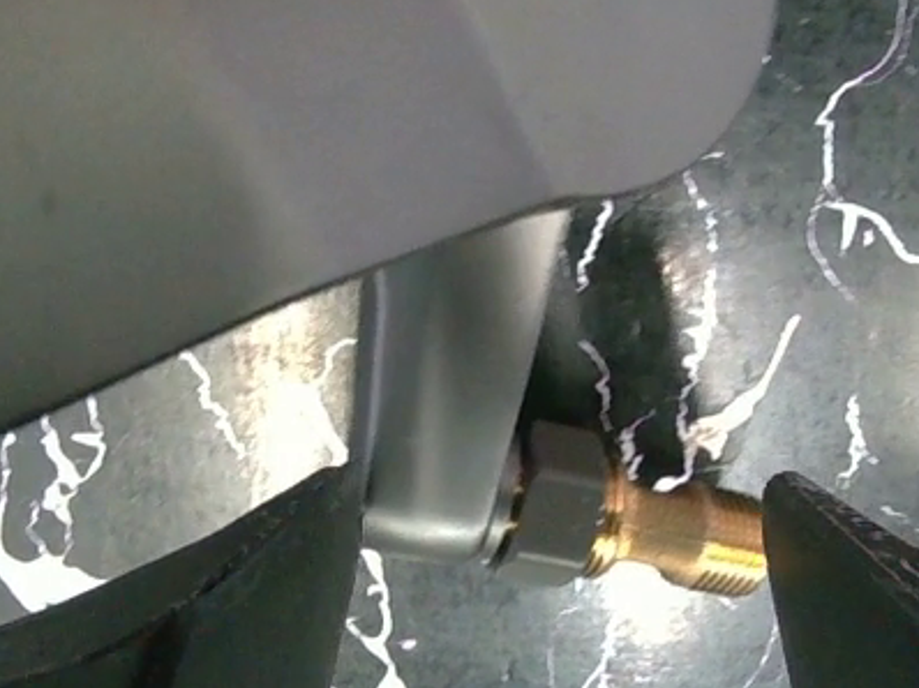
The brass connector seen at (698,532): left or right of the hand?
right
